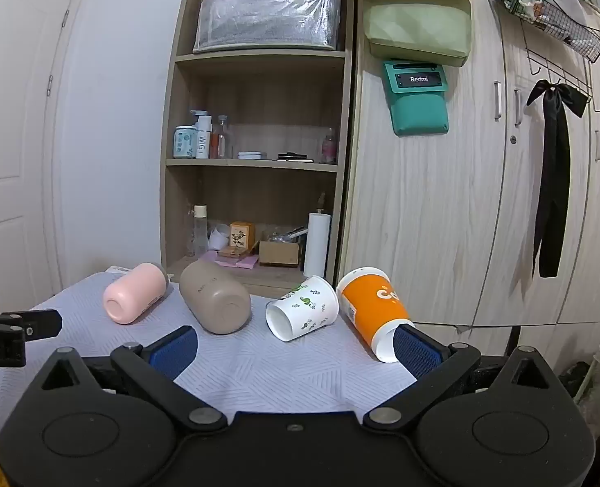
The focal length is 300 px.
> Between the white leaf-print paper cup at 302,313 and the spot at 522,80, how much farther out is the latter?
178 mm
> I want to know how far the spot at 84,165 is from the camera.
1135 mm
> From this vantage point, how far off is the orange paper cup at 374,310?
374 mm
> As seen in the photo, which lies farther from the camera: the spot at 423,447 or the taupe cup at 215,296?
the taupe cup at 215,296
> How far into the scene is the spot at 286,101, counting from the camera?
958 mm
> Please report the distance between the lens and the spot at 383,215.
682 mm
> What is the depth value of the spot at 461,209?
657 mm
